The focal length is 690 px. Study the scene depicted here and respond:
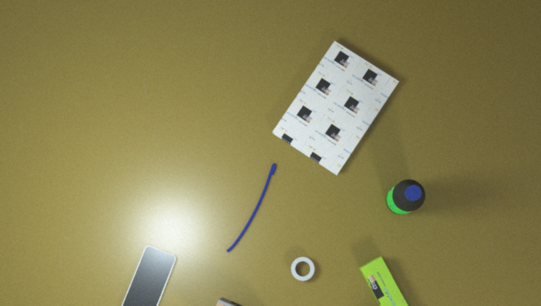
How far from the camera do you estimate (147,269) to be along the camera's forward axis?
4.829ft

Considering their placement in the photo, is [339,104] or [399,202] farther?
[339,104]

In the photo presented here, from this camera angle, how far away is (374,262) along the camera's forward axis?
4.683 feet

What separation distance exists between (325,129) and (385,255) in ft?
0.982

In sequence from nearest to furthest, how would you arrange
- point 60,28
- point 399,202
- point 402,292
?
point 399,202
point 402,292
point 60,28

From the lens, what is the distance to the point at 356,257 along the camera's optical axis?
146.7cm

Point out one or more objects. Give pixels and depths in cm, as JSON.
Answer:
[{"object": "bottle", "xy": [406, 197], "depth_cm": 132.7}, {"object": "book", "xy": [335, 108], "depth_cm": 149.8}]

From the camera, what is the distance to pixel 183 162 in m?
1.513

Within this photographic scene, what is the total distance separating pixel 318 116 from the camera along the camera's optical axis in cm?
149.7

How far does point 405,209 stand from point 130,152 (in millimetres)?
609

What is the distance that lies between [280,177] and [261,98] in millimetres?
182

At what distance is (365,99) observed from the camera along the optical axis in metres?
1.499

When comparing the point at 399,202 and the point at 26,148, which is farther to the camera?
the point at 26,148

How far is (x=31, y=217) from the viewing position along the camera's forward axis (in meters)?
1.507

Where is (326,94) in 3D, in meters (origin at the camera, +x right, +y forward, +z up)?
(0.123, 1.504, 0.129)

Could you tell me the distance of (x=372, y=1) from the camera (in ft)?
5.094

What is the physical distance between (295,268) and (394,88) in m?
0.451

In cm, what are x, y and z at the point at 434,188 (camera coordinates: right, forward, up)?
(35.3, 148.4, -7.6)
